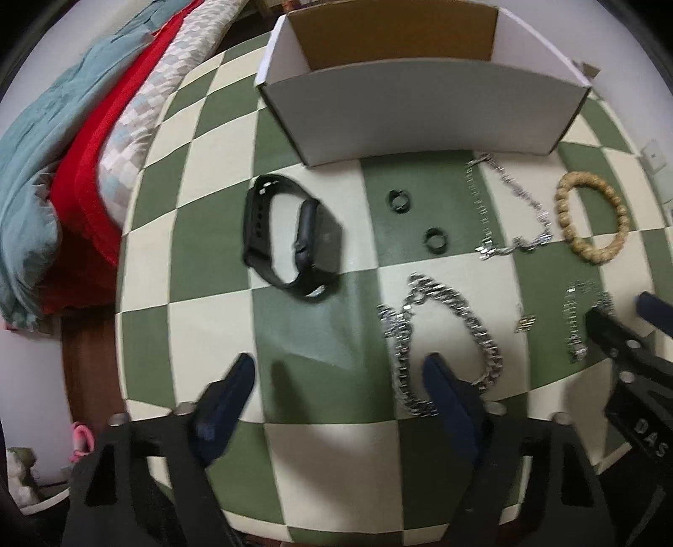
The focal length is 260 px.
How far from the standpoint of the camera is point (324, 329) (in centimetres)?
13.2

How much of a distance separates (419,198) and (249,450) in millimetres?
179

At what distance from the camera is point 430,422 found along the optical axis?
11.2 centimetres

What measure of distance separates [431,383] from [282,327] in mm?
82

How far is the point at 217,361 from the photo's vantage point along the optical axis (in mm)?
142

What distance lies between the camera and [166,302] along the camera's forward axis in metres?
0.160

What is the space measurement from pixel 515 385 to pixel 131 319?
278 millimetres

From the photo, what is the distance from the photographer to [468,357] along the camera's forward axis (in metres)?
0.113

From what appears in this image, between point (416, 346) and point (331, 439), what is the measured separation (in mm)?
66

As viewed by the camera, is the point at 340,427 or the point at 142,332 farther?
the point at 142,332

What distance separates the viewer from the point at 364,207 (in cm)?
13.9

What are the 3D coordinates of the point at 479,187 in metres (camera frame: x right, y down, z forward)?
(0.082, -0.057, 0.127)

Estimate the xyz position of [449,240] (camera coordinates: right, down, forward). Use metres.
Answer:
(0.059, -0.024, 0.126)

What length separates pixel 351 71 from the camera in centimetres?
8.1

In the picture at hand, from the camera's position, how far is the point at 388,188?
138 millimetres

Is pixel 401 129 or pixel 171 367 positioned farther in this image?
pixel 171 367
